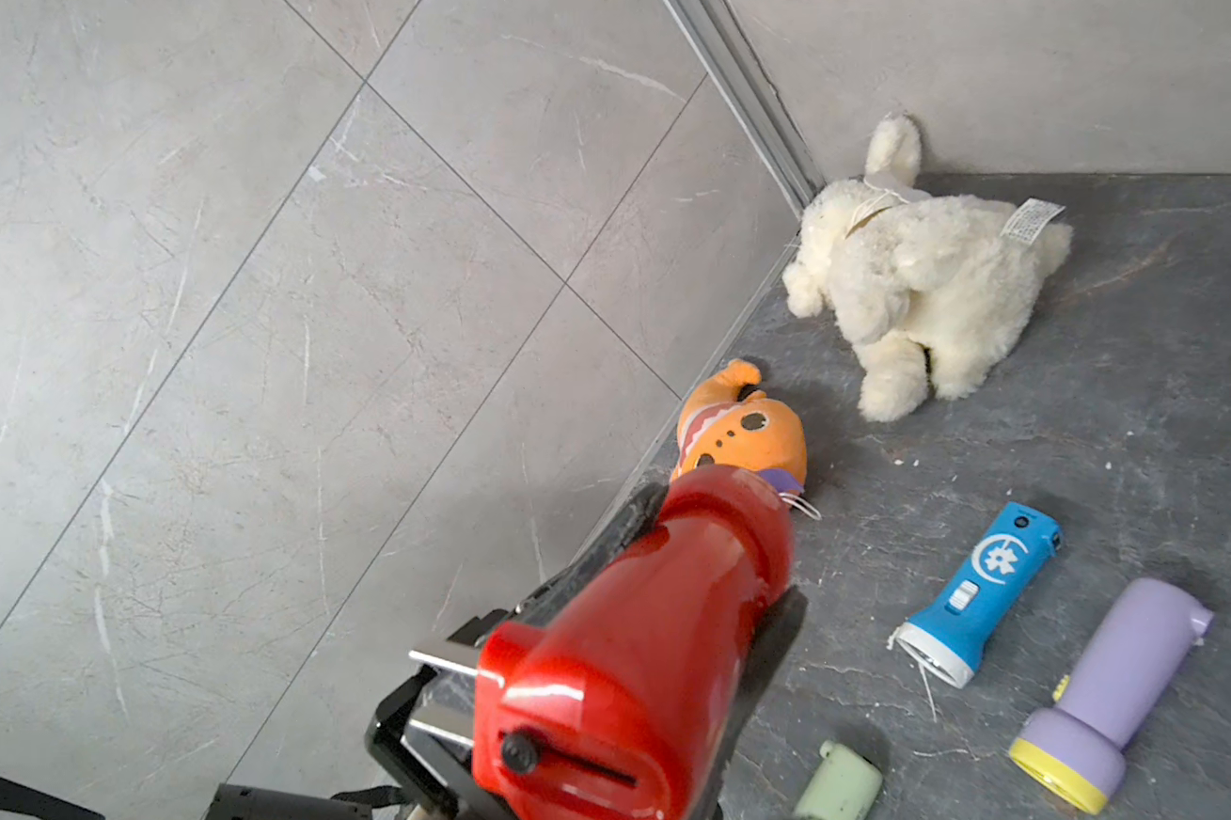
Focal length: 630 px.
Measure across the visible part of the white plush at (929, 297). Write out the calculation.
Actual size ≈ 21.0 cm
Edge pixels: (804, 212), (1009, 351)
Size in pixels = √((1009 − 804)² + (351 − 212)²) = 248 px
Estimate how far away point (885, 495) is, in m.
0.513
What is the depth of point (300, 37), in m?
0.514
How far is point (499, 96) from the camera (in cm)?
60.0
